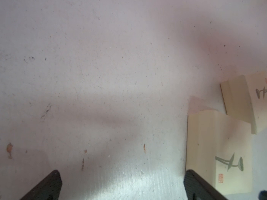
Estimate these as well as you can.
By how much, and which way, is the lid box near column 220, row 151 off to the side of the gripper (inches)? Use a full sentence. With respect to the gripper tips, the lateral displacement of the lid box near column 220, row 151 is 4.4 inches right.
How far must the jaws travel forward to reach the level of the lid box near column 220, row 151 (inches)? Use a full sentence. Depth-wise, along the approach, the lid box near column 220, row 151 lies in front of the fingers by 1.8 inches.
